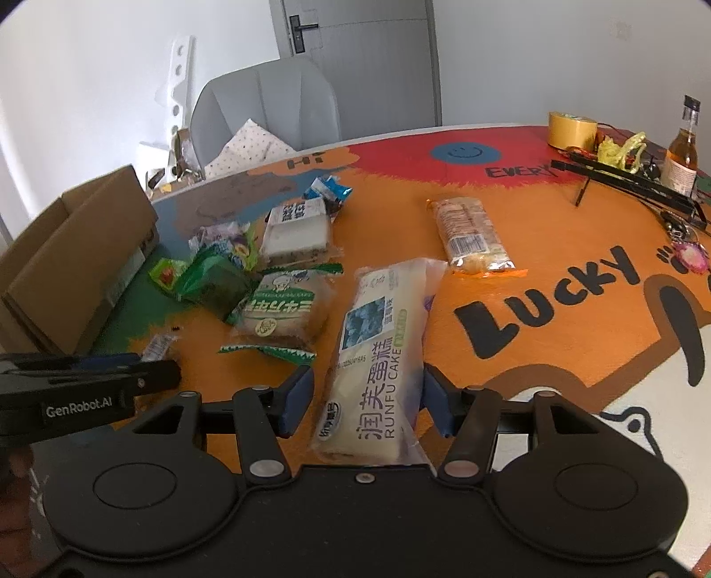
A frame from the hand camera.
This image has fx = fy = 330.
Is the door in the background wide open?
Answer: No, it looks closed
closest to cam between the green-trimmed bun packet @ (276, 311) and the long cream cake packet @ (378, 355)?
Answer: The long cream cake packet
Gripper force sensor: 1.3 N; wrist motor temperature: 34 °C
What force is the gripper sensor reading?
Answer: 1.3 N
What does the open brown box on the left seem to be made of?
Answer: Cardboard
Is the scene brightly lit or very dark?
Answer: Brightly lit
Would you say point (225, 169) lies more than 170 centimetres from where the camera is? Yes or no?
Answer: No
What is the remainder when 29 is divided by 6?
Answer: The remainder is 5, because 6 times 4 is 24 and 29 minus 24 is 5.
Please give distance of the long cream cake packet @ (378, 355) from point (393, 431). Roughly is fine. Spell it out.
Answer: Four centimetres
